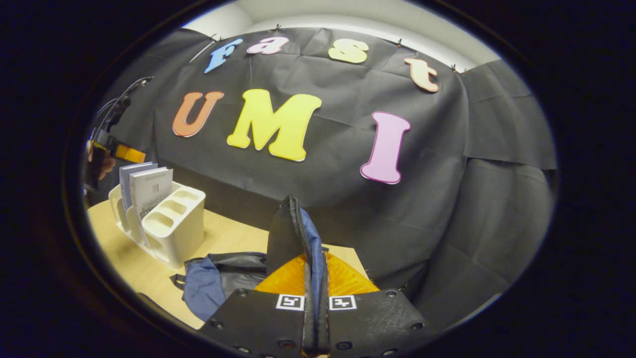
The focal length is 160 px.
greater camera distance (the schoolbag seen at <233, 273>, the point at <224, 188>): The point at <224, 188>.
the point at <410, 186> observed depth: 0.56 meters.
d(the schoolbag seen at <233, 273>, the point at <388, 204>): 0.61 meters.
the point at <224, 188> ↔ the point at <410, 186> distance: 0.77 meters.
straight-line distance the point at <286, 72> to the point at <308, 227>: 0.76 meters.
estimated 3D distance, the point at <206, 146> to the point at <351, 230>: 0.78 meters.
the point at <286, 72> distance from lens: 0.53 meters.
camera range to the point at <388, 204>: 0.59 meters.
